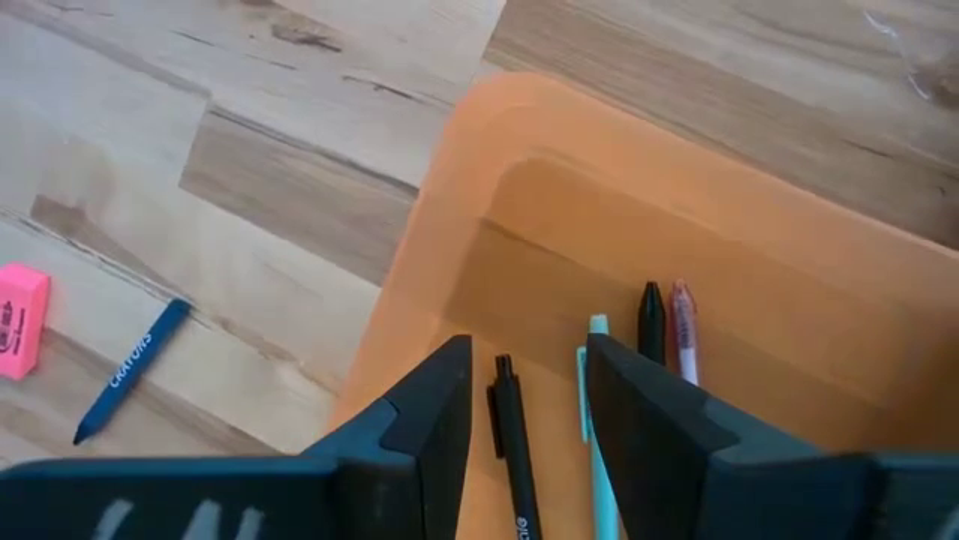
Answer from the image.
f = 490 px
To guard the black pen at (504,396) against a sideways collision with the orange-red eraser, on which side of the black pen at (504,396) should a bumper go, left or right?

Left.

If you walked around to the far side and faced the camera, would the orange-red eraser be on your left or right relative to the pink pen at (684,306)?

Right.

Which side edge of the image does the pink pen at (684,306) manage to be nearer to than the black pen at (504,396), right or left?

Right.

